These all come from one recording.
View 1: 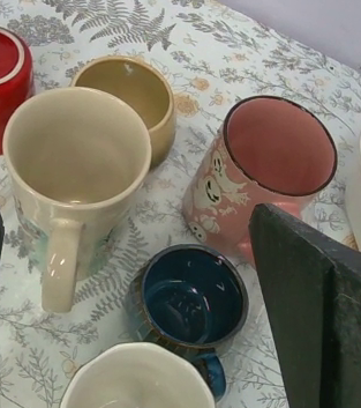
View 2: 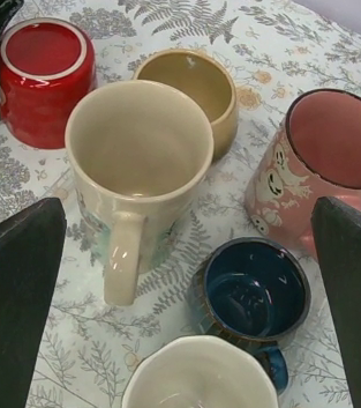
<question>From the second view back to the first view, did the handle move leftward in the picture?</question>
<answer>yes</answer>
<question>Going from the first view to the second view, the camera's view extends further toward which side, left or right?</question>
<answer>left</answer>
